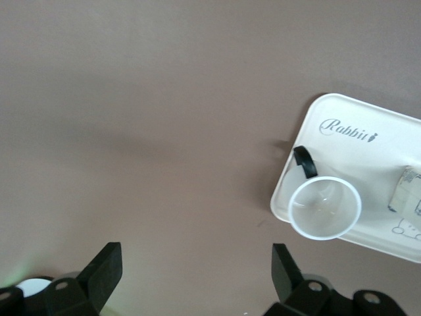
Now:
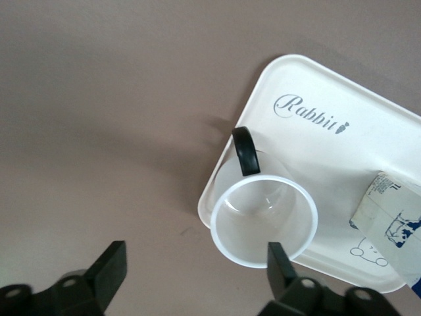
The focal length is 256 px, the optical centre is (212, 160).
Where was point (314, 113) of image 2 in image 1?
[350, 129]
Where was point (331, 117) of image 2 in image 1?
[363, 131]
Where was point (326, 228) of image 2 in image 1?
[370, 212]
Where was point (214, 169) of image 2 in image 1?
[281, 176]
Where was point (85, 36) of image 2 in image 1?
[189, 98]
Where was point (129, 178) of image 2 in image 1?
[220, 187]
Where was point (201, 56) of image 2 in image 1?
[266, 101]
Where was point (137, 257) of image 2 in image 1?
[227, 245]
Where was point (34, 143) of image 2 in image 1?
[156, 170]
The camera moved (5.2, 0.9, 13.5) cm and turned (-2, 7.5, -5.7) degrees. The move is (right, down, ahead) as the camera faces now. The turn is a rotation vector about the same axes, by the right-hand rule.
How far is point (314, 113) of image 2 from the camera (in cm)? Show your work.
In image 1: (350, 129)
Lens distortion: small
Without the rotation = (350, 129) rotated by (2, -7.5, 5.7) degrees = (312, 134)
Parallax in y = 134 - 113 = 21 px
Pixels from centre = 134 - 160 = -26 px
Depth = (focal length · move down - pixels from centre · move ahead) / parallax = (256 · 0.9 - (-26) · 13.5) / 21 = (230.4 - (-351)) / 21 = 581.4 / 21 = 27.7 cm
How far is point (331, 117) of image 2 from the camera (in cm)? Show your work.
In image 1: (363, 131)
Lens distortion: small
Without the rotation = (363, 131) rotated by (2, -7.5, 5.7) degrees = (324, 137)
Parallax in y = 137 - 117 = 20 px
Pixels from centre = 137 - 160 = -23 px
Depth = (focal length · move down - pixels from centre · move ahead) / parallax = (256 · 0.9 - (-23) · 13.5) / 20 = (230.4 - (-310.5)) / 20 = 540.9 / 20 = 27.0 cm
